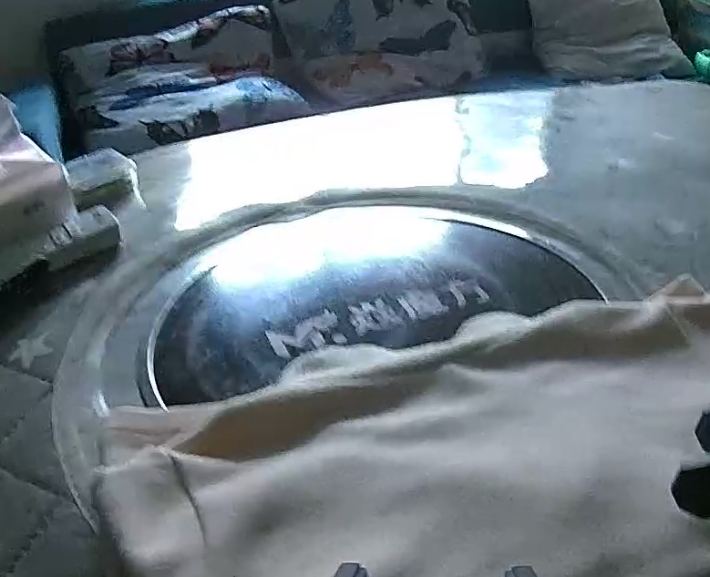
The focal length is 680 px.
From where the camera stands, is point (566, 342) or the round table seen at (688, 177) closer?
point (566, 342)

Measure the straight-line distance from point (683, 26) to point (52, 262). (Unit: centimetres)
272.4

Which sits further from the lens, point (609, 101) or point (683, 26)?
point (683, 26)

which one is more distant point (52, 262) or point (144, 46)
point (144, 46)

